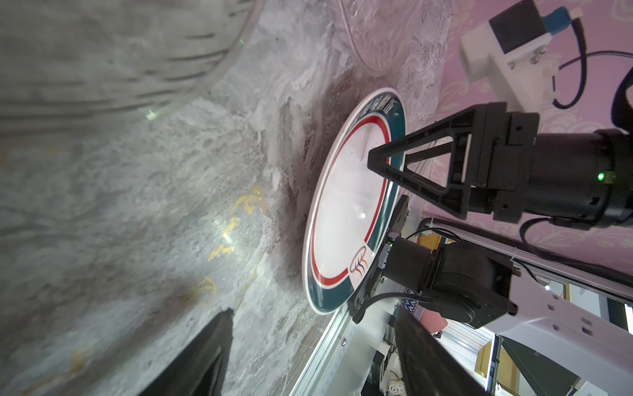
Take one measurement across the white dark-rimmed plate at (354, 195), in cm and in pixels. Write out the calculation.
Actual size ≈ 16.9 cm
Opposite edges: (318, 313), (390, 88)
Apparent size = √((390 − 318)² + (313 − 88)²) = 236 px
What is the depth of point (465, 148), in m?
0.141
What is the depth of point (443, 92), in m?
0.455
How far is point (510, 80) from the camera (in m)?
0.160
